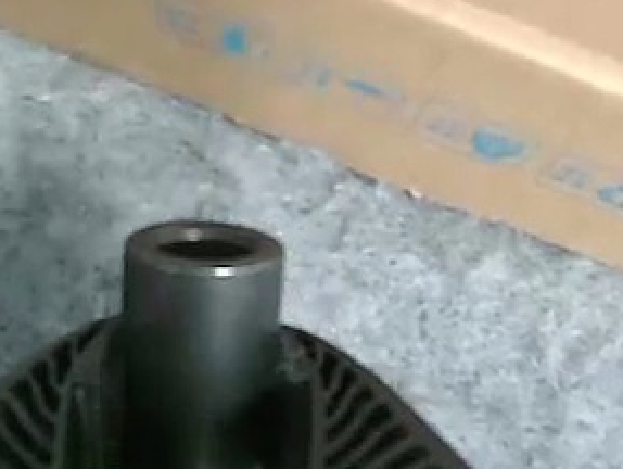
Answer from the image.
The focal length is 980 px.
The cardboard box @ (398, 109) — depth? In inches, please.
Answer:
6.2 in.
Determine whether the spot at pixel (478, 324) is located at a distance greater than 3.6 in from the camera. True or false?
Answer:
True.
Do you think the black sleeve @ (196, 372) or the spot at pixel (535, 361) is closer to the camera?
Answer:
The black sleeve @ (196, 372).
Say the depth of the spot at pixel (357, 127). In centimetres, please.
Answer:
16.5 cm.
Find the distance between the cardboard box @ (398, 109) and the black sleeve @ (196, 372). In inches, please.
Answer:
2.5 in.
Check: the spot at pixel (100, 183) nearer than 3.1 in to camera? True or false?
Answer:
False.
